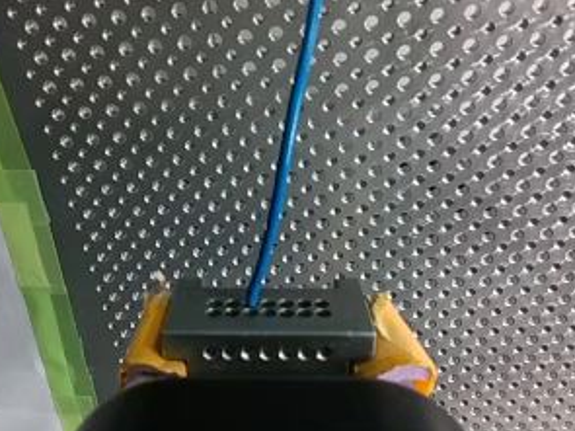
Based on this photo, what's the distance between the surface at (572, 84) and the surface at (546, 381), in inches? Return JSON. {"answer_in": 10.1}
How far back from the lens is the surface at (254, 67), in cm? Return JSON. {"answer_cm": 39.1}
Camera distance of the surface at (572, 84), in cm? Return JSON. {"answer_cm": 38.6}
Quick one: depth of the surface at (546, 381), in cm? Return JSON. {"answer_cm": 50.5}
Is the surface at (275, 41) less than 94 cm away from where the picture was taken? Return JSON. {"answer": true}
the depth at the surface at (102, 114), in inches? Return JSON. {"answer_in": 16.2}
